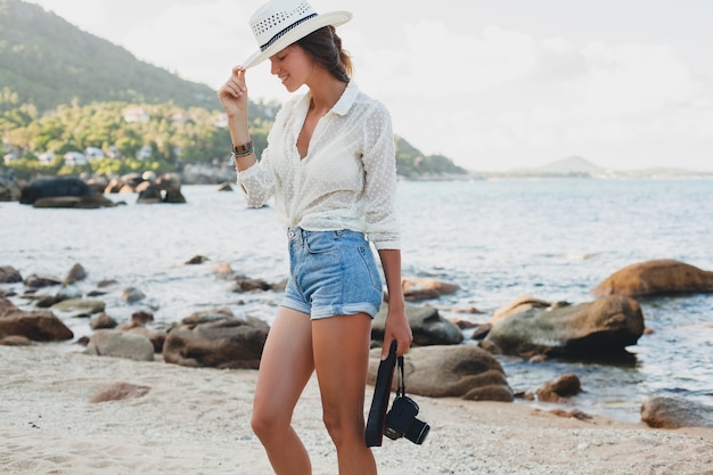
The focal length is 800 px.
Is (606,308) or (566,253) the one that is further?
(566,253)

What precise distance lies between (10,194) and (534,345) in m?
53.5

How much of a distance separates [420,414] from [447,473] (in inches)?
94.4

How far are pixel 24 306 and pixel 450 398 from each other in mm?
9800

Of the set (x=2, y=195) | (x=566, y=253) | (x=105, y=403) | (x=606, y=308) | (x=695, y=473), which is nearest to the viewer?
(x=695, y=473)

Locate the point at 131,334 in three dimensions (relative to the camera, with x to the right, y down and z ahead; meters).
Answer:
(-3.06, 1.32, 10.88)

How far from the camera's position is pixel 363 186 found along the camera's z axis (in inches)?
123

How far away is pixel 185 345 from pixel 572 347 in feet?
17.3

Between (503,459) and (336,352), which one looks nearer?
(336,352)

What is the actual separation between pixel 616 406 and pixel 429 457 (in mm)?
3793

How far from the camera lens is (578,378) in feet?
31.4

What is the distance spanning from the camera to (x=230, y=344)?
10.2 meters

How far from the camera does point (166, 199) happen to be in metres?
60.1

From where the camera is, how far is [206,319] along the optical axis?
12719 millimetres

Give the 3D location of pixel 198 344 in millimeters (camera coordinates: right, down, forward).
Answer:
(-2002, 1359, 10156)

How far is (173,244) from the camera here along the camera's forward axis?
28.8 meters

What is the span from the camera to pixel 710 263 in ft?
82.5

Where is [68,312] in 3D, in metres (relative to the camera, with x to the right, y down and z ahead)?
(-5.17, 1.35, 14.38)

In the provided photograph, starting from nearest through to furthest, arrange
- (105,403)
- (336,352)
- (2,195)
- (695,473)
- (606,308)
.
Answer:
(336,352) → (695,473) → (105,403) → (606,308) → (2,195)

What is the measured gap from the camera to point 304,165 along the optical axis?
313cm

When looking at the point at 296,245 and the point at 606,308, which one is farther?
the point at 606,308

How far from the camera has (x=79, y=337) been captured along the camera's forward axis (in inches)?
475

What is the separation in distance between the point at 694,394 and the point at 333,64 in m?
7.78
